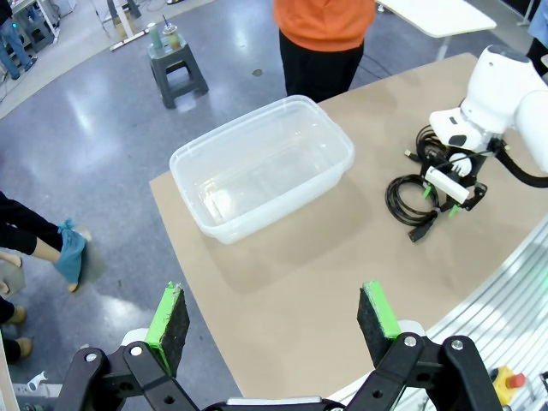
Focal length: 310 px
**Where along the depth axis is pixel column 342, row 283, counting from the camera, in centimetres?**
57.6 cm

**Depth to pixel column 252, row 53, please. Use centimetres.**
229.7 cm

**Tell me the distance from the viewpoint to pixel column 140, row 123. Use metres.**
2.015 m

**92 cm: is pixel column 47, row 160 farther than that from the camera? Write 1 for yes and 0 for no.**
1

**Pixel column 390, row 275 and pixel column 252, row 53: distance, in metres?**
2.261 m

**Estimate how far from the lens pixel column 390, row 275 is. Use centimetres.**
57.5 cm

